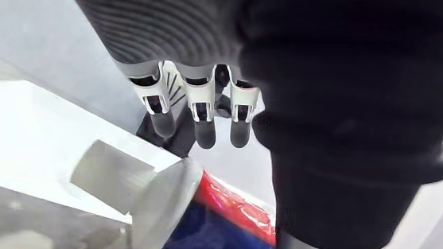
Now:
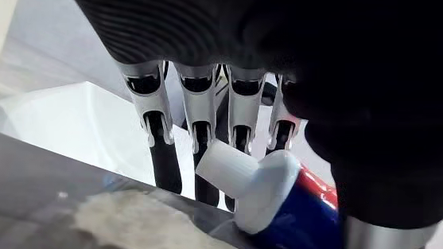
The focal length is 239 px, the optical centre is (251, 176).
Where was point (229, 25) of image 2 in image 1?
on the gripper
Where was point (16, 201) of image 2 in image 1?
out of view
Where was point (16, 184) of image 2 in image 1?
out of view
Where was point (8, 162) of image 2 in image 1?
out of view
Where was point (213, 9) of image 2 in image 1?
on the gripper
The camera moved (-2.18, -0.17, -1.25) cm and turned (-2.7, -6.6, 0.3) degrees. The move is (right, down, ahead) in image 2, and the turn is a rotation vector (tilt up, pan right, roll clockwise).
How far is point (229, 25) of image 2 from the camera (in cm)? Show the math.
Same point in image 1: it moves with the camera, so can't triangulate
Depth ~ 5.5 cm
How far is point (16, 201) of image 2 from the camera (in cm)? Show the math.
Same point in image 1: out of view, so can't triangulate
Depth ~ 6.2 cm
